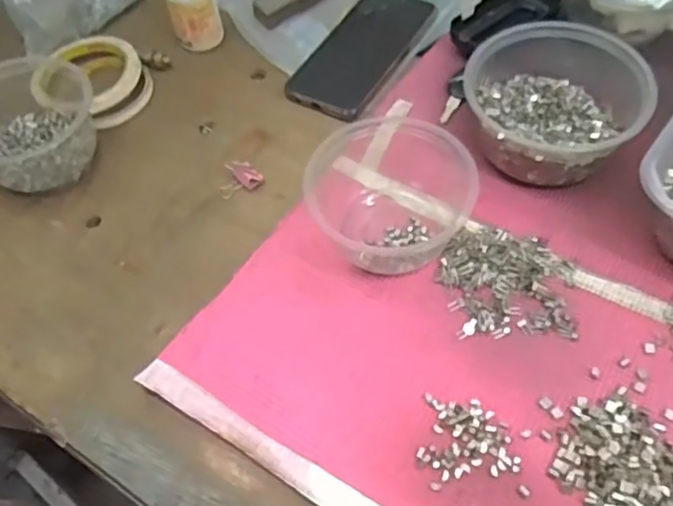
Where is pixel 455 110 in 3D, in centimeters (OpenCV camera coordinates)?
(10.0, -12.0, 56.2)

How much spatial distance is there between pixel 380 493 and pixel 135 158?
34.2cm

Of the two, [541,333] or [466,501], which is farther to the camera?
[541,333]

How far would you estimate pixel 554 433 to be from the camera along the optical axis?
0.403m

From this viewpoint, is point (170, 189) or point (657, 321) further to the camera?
point (170, 189)

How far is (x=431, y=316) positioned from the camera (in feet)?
1.499

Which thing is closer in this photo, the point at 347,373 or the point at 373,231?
the point at 347,373

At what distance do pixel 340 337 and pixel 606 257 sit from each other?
20.1 cm

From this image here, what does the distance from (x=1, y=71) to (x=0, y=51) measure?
0.240 feet

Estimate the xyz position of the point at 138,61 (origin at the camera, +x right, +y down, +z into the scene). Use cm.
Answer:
(-18.1, -17.5, 62.0)

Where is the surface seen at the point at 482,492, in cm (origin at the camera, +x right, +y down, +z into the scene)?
(8.7, 14.2, 38.7)

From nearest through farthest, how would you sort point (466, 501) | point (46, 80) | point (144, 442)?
point (466, 501)
point (144, 442)
point (46, 80)

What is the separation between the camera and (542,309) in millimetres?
451

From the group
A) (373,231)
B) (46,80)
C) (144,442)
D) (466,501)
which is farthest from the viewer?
(46,80)

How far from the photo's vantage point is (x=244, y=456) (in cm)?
41.6

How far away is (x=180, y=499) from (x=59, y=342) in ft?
0.489

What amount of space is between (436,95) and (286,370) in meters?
0.285

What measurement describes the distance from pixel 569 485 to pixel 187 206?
0.345 metres

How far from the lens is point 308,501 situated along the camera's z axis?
39.4cm

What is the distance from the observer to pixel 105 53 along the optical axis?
643 mm

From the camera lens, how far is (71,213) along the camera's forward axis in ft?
1.762

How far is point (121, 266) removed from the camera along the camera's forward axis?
0.505 m

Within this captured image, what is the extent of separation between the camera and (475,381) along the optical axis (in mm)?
428
